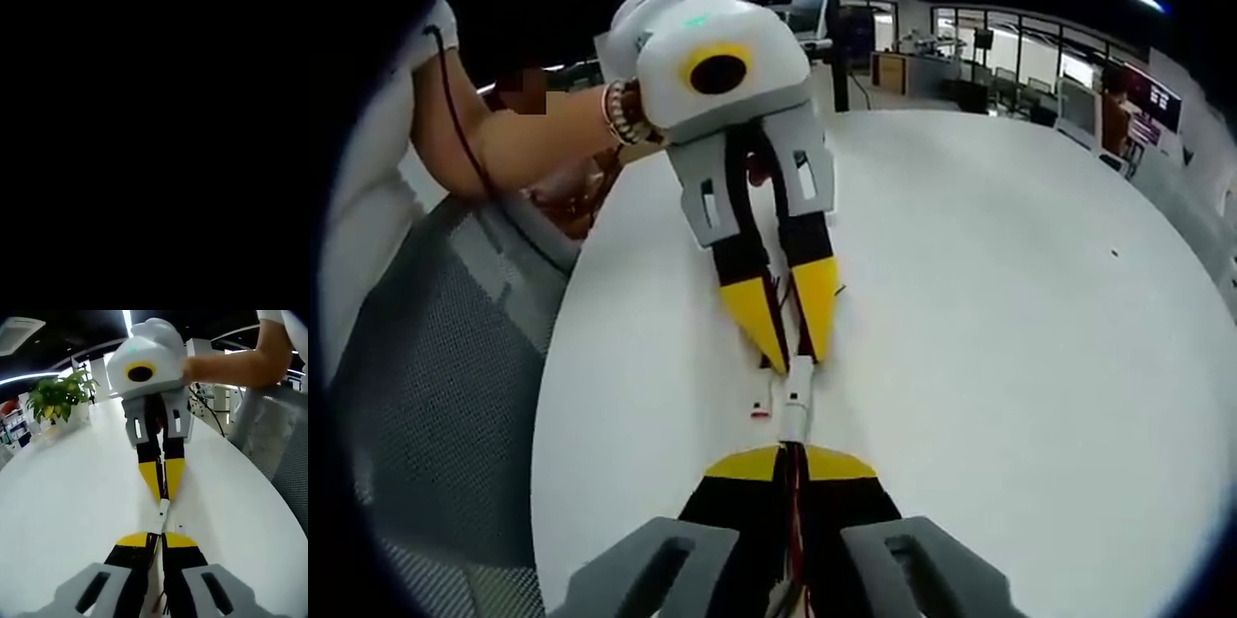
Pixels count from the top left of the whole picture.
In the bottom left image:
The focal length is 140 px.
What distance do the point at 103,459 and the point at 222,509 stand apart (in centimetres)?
25.4

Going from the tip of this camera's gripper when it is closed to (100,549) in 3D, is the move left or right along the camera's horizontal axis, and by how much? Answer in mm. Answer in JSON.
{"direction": "left", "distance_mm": 63}

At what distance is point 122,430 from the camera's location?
1.411ft

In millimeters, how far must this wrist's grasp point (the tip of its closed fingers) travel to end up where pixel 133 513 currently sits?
52

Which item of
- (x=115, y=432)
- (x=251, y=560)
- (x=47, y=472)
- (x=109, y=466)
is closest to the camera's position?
(x=251, y=560)

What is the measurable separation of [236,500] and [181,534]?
8.9cm

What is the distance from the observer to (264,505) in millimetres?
136

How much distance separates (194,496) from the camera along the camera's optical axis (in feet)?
0.575

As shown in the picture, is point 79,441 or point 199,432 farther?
point 79,441

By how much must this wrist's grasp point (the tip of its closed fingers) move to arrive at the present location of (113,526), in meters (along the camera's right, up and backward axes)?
(-0.051, -0.023, -0.030)

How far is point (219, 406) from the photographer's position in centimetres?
314.2

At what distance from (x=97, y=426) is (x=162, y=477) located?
0.483 m

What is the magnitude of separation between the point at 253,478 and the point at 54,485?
0.388 meters

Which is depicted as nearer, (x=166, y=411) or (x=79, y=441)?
(x=166, y=411)

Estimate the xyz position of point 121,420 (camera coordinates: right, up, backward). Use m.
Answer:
(-0.135, 0.181, -0.534)

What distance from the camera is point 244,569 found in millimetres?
81

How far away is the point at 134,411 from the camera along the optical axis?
16.0 centimetres

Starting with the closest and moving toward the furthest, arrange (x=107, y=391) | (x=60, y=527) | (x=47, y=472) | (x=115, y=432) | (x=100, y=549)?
(x=100, y=549), (x=60, y=527), (x=47, y=472), (x=115, y=432), (x=107, y=391)

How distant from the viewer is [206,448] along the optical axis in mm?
272

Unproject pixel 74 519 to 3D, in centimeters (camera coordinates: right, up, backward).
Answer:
(-11.9, -8.1, -16.4)

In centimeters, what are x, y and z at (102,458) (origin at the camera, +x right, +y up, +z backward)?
(-11.8, 1.3, -29.4)

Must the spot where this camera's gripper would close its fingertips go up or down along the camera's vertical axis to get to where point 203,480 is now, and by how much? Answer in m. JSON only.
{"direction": "up", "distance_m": 0.030}

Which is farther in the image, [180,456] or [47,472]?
[47,472]

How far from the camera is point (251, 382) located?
0.195 metres

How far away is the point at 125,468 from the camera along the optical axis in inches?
9.90

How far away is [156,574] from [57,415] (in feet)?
2.090

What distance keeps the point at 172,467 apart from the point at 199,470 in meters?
0.086
